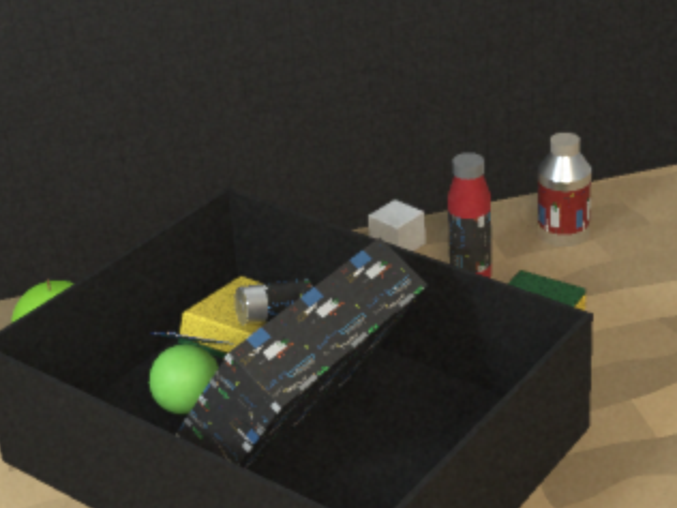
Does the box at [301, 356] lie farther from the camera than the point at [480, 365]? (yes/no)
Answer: No
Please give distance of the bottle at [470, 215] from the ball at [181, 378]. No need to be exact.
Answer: Around 0.4 m
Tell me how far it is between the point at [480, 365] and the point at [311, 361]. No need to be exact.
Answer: Around 0.2 m
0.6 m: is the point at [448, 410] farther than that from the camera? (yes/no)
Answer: Yes
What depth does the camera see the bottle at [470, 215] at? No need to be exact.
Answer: Around 1.3 m
